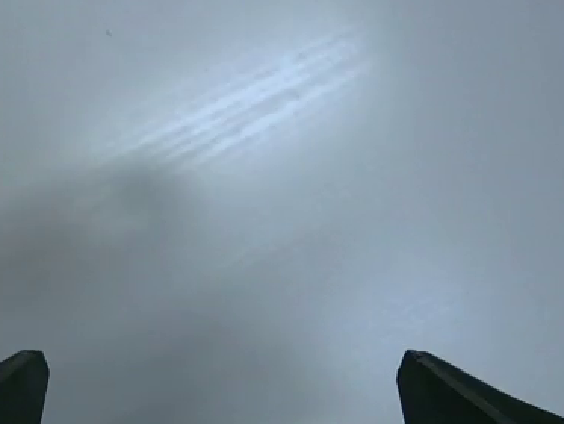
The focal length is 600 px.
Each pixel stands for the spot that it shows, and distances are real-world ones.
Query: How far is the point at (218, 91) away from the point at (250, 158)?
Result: 0.034 metres
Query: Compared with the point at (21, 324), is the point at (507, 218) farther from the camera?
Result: yes
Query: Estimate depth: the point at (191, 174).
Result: It's 0.280 metres away.
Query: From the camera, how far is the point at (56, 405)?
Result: About 0.270 metres.
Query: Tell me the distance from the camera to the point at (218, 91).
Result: Around 0.281 metres.
